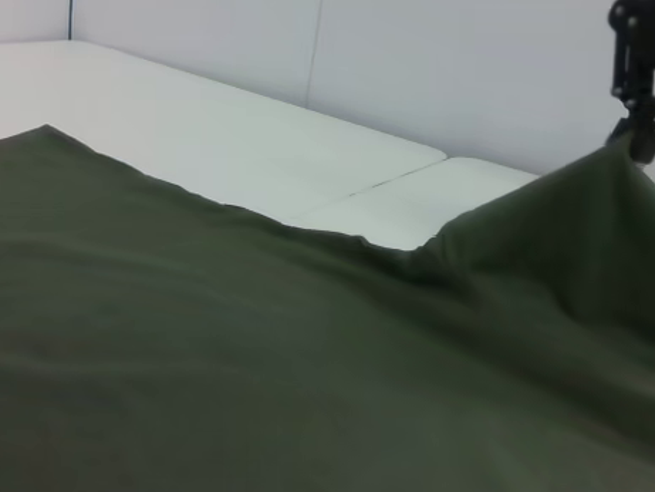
* **the point at <559, 73> depth (from camera):** 85.5 centimeters.
* **more remote of the point at <71, 277> and the point at <255, 440>:** The point at <71, 277>.
* **closest between the point at <103, 323> and the point at <587, 66>:** The point at <103, 323>.
* **Euclidean the point at <87, 155>–the point at <540, 195>:** 38.0 centimeters.
* **more distant: the point at <87, 155> or the point at <540, 195>:** The point at <87, 155>.
* **dist the point at <559, 73> to the point at <103, 323>:** 55.9 centimeters.
